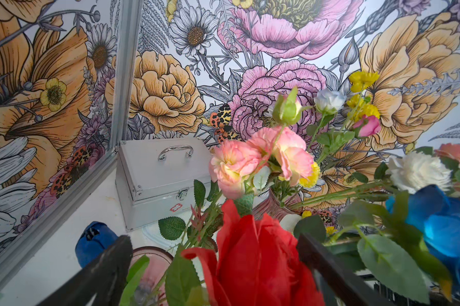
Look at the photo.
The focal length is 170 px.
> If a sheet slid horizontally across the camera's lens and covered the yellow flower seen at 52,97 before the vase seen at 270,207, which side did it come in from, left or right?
Left.
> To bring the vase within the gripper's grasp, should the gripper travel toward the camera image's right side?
Yes.
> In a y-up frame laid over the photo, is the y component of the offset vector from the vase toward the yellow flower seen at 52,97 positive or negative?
Positive.
